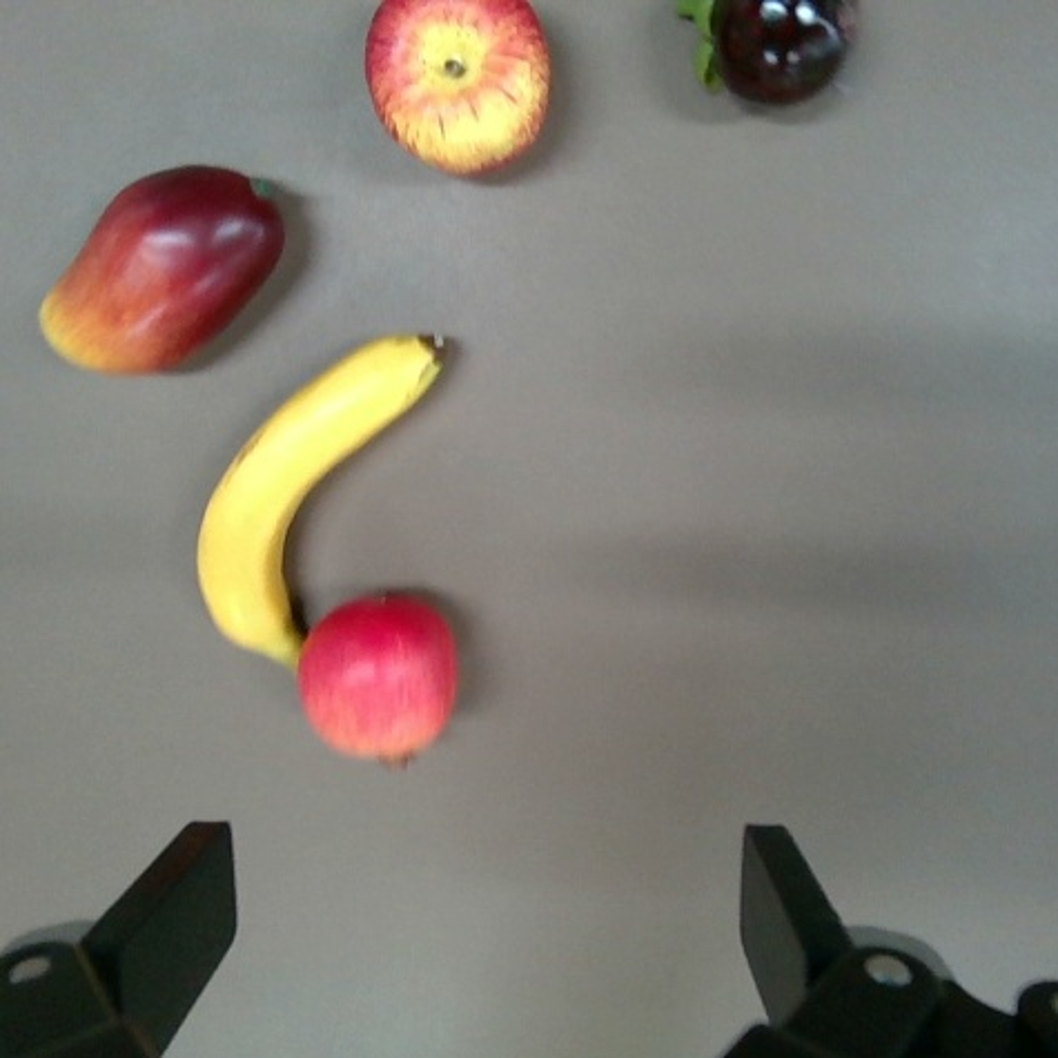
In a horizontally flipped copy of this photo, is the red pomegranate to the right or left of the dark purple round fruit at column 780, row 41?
right
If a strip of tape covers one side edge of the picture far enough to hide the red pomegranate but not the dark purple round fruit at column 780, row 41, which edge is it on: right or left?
left
